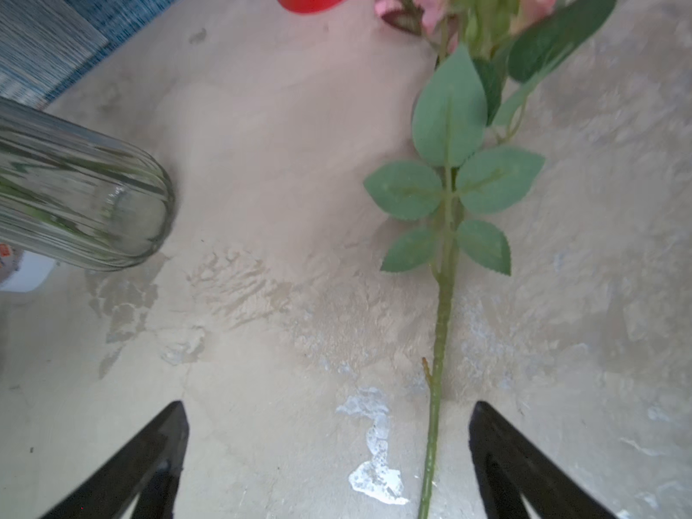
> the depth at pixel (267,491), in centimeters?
19.0 cm
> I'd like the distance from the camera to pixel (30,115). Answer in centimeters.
17.1 cm
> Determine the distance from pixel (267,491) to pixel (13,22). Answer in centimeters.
52.5 cm
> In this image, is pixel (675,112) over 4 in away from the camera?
Yes
